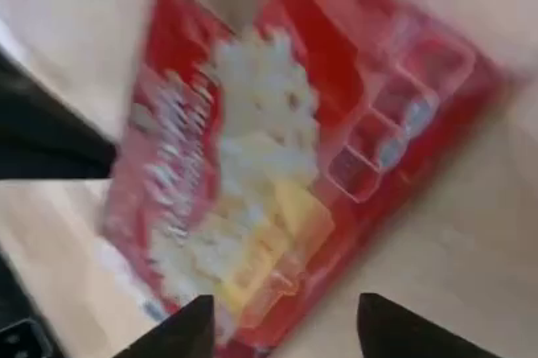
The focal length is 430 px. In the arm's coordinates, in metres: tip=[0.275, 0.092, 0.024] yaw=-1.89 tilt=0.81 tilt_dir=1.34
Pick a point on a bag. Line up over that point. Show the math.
Bag: at (255, 210)
Going straight down, the gripper lands at: (340, 278)
Gap right in the picture ≈ -0.030 m
Gap up in the picture ≈ 0.014 m
Picture right, in the arm's axes = (cos(yaw), sin(yaw)) = (cos(-1.89), sin(-1.89)) = (-0.314, -0.949)
Picture up, in the arm's axes = (-sin(yaw), cos(yaw)) = (0.949, -0.314)
Move = gap right × picture right + gap up × picture up = -0.030 × (-0.314, -0.949) + 0.014 × (0.949, -0.314) = (0.023, 0.024) m
New position = tip + move = (0.275, 0.092) + (0.023, 0.024) = (0.298, 0.116) m
Length of the move = √(0.023² + 0.024²) = 0.033 m
Lined up before moving (within 0.02 m)? 0.033 ≥ 0.02, so no
